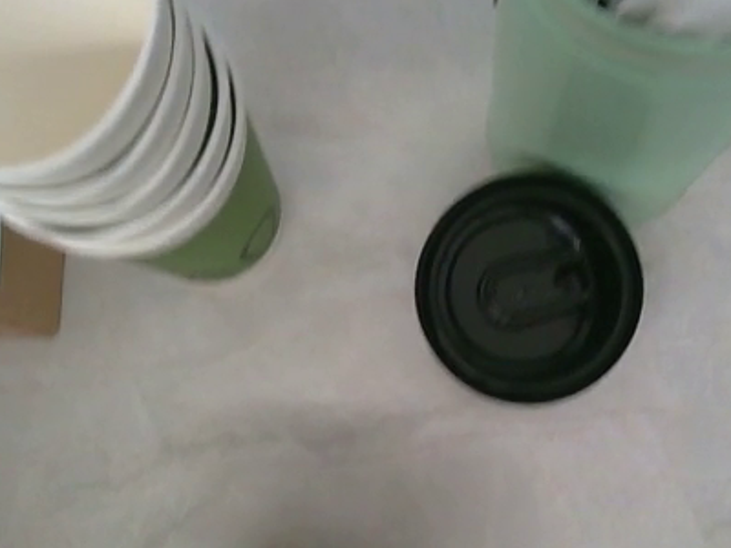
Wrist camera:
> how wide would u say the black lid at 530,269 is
0.088 m
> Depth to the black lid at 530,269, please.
0.294 m
